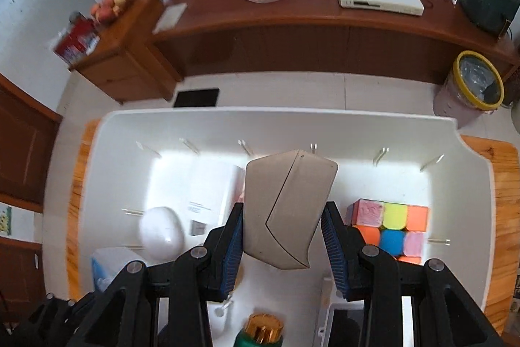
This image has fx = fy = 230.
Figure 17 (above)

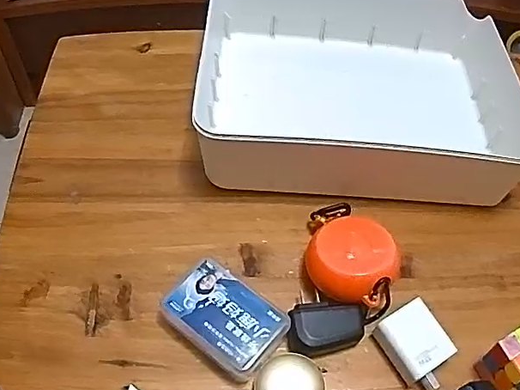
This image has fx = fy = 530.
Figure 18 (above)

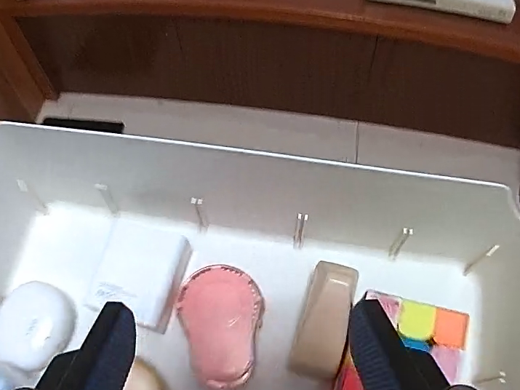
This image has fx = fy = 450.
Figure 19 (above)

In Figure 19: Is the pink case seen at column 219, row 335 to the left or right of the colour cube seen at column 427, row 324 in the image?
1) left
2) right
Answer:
1
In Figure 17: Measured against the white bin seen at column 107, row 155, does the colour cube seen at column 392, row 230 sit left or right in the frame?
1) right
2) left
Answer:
1
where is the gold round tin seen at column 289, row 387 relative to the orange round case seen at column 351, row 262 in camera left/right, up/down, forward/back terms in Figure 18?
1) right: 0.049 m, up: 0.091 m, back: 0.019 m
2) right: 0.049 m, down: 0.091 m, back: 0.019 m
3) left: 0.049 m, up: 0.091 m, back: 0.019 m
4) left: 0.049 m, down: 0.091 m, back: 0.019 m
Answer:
4
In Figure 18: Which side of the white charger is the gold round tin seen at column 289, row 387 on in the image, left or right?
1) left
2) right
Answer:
1
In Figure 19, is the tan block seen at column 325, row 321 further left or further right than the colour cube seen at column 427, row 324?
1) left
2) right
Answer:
1
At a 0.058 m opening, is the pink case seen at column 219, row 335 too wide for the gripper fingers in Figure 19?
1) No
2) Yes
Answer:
1
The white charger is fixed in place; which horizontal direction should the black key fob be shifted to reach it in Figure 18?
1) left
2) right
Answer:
2
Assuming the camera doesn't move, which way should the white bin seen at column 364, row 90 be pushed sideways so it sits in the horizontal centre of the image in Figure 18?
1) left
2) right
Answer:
1
